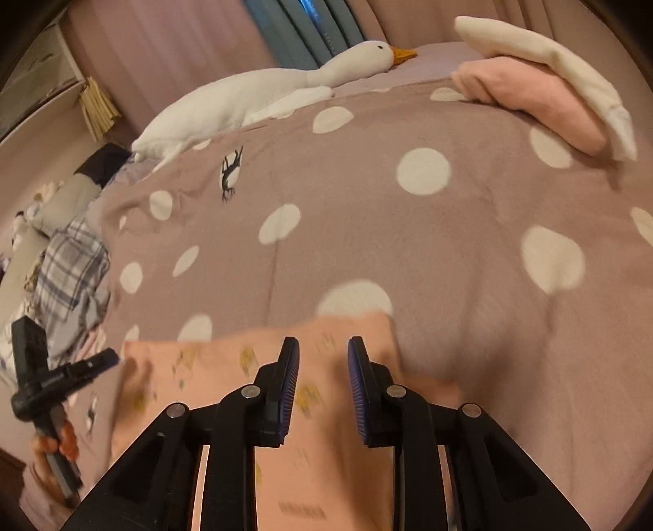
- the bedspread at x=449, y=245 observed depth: 206 mm
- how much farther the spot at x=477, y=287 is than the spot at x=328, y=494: 48 mm
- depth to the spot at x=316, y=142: 334 mm
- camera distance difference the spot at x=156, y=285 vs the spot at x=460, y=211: 185 mm
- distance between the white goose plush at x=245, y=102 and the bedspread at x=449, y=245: 553 mm
